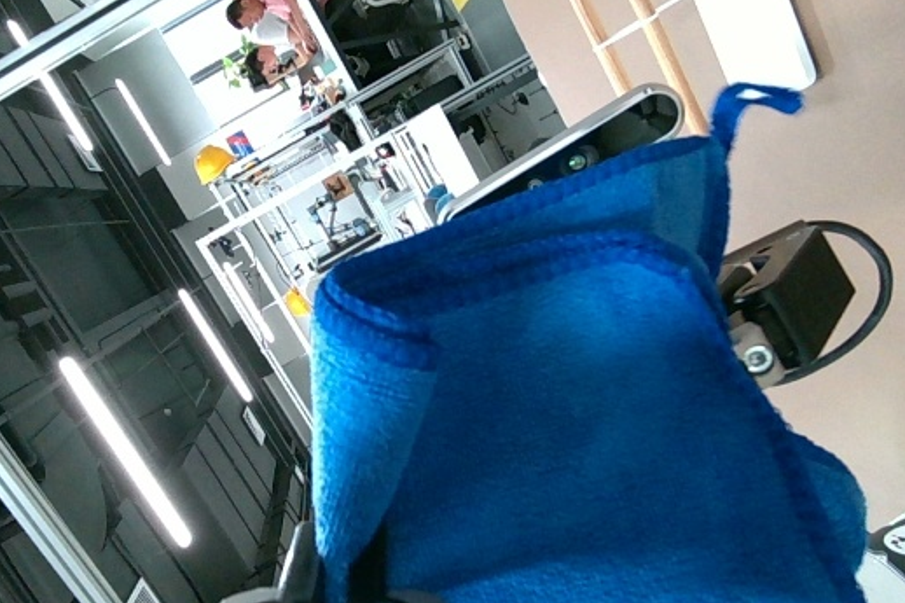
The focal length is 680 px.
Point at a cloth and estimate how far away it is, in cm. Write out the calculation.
Pixel: (538, 402)
Opposite edges: (317, 513), (780, 417)
Apparent size = √((780 − 317)² + (513 − 417)²) = 473 px
Physical size ≈ 10.7 cm
Distance from the camera = focal length × physical size ÷ apparent size = 680 × 10.7 ÷ 473 = 15.4 cm
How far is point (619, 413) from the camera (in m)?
0.15
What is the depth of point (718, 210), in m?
0.18
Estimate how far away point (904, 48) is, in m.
0.50
